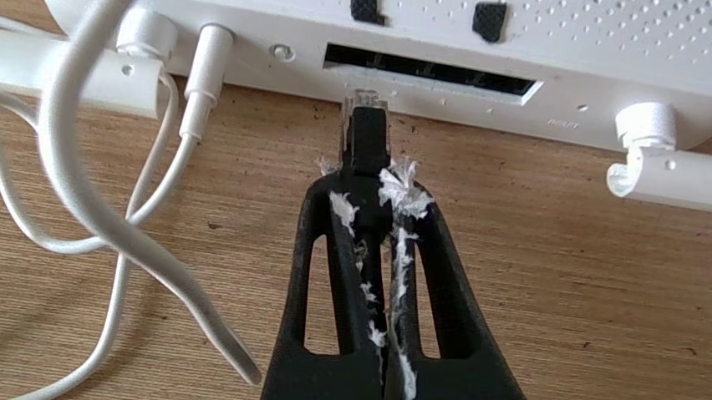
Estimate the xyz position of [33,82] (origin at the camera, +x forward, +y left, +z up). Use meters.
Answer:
(0.126, 0.078, 0.029)

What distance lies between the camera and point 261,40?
14.0 centimetres

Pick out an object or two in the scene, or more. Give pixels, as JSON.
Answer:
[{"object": "ethernet cable", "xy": [365, 137]}]

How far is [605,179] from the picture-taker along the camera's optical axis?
17.1cm

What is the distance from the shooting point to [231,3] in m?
0.130

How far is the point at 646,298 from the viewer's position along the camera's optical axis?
0.159m

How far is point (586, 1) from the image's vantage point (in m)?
0.145

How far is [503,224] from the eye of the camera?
0.528 feet

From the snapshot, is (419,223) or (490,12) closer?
(419,223)

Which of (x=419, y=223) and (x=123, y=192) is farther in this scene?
(x=123, y=192)

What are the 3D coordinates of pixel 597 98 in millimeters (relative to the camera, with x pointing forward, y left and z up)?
(149, -64, 27)

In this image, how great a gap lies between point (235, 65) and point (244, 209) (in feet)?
0.133

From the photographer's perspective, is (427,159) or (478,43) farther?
(427,159)

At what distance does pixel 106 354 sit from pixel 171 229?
0.119ft

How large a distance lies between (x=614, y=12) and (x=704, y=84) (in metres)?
0.029

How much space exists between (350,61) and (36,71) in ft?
0.260

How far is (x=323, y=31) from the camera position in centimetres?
13.5

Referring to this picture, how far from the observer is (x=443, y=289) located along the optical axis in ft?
0.317
